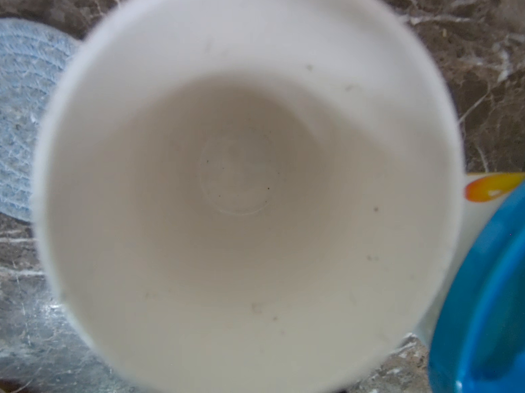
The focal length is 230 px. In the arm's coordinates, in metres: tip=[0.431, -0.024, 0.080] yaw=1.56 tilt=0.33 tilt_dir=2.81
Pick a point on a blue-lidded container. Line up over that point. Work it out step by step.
Blue-lidded container: pixel (504, 340)
Going straight down, the gripper lands at: (241, 250)
Error right in the image ≈ 0.071 m
Error up in the image ≈ 0.013 m (measured parallel to the ground, though from here the point appears below the landing spot)
Image right, in the arm's axes = (cos(yaw), sin(yaw)) = (cos(1.56), sin(1.56)) = (0.011, 1.000)
Image up, in the arm's axes = (-sin(yaw), cos(yaw)) = (-1.000, 0.011)
Move = error right × image right + error up × image up = 0.071 × (0.011, 1.000) + 0.013 × (-1.000, 0.011) = (-0.012, 0.071) m
New position = tip + move = (0.431, -0.024) + (-0.012, 0.071) = (0.419, 0.047) m
Distance to move = √((-0.012)² + 0.071²) = 0.072 m
Already lined up (within 0.02 m)? 0.072 ≥ 0.02, so no
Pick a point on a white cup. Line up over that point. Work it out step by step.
White cup: pixel (249, 186)
Going straight down, the gripper lands at: (241, 250)
Error right in the image ≈ 0.004 m
Error up in the image ≈ 0.045 m
Image right, in the arm's axes = (cos(yaw), sin(yaw)) = (cos(1.56), sin(1.56)) = (0.011, 1.000)
Image up, in the arm's axes = (-sin(yaw), cos(yaw)) = (-1.000, 0.011)
Move = error right × image right + error up × image up = 0.004 × (0.011, 1.000) + 0.045 × (-1.000, 0.011) = (-0.045, 0.004) m
New position = tip + move = (0.431, -0.024) + (-0.045, 0.004) = (0.386, -0.020) m
Distance to move = √((-0.045)² + 0.004²) = 0.045 m
Already lined up (within 0.02 m)? 0.045 ≥ 0.02, so no
